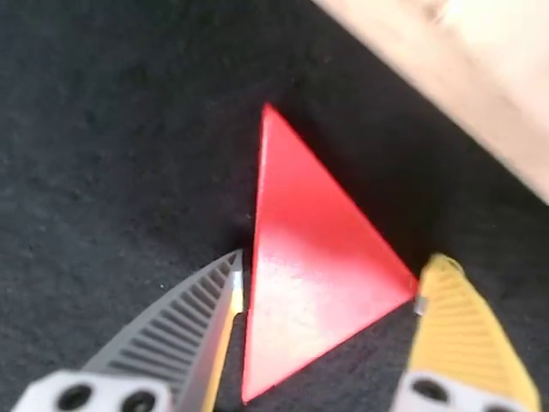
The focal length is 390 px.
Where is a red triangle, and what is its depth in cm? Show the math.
Pixel: (328, 276)
Edges: (254, 253), (403, 264)
Apparent span = √((403 − 254)² + (264 − 253)²) = 149 px
Actual span ≈ 4.3 cm
Distance from the camera = focal length × actual span ÷ apparent span = 390 × 4.3 ÷ 149 = 11.3 cm
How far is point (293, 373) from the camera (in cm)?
12.9
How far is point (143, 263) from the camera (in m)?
0.110
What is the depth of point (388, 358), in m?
0.128
